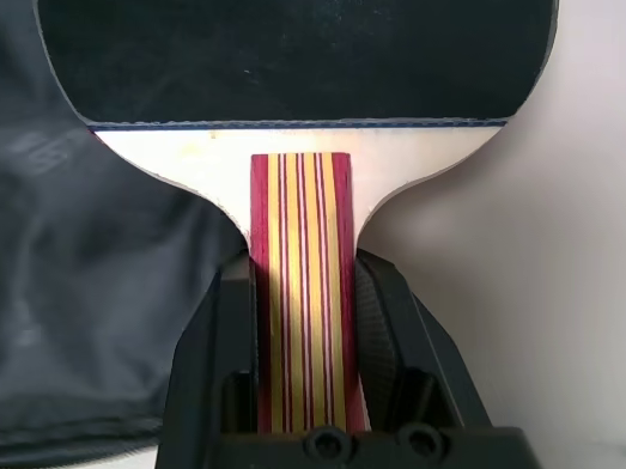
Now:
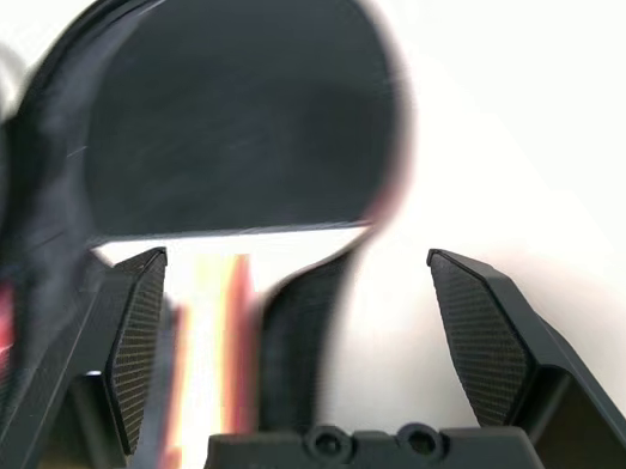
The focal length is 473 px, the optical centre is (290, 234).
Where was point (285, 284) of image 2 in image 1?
moved
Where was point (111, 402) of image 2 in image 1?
on the gripper
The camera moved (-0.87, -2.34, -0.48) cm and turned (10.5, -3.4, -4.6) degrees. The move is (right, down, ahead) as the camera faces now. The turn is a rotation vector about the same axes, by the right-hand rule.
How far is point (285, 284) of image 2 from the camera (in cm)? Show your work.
In image 1: it moved, so can't triangulate
Depth by eye ≈ 20.1 cm
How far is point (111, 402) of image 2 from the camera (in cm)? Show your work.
In image 1: it moves with the camera, so can't triangulate
Depth by eye ≈ 8.3 cm
